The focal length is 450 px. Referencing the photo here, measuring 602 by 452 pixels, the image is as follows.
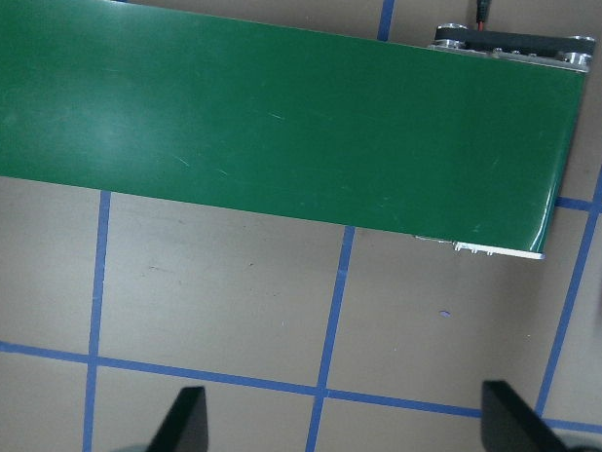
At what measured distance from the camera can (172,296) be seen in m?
0.466

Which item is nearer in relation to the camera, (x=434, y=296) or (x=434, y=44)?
(x=434, y=44)

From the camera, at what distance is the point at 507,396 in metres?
0.130

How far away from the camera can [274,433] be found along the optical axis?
49.5 centimetres

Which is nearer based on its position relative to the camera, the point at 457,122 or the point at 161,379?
the point at 457,122

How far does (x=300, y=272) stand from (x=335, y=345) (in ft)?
0.289

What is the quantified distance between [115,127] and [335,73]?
0.183m

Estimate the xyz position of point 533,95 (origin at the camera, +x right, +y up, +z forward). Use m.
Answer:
(0.186, 0.104, 0.357)

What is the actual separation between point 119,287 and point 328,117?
27.7 centimetres

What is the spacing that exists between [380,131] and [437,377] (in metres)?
0.277

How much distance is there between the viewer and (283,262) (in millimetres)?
457

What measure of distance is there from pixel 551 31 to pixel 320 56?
8.96 inches

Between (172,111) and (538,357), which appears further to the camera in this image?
(538,357)

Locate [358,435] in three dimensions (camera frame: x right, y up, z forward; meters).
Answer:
(0.064, -0.231, 0.494)

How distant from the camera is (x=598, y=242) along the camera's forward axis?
0.447 metres

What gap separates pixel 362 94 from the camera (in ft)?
1.177

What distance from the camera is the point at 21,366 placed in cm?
48.4

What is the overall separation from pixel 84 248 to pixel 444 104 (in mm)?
368

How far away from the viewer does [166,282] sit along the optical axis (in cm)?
46.3

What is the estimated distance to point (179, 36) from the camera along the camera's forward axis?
0.355 m

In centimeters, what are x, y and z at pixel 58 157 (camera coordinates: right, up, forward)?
(-19.8, 5.6, 37.1)
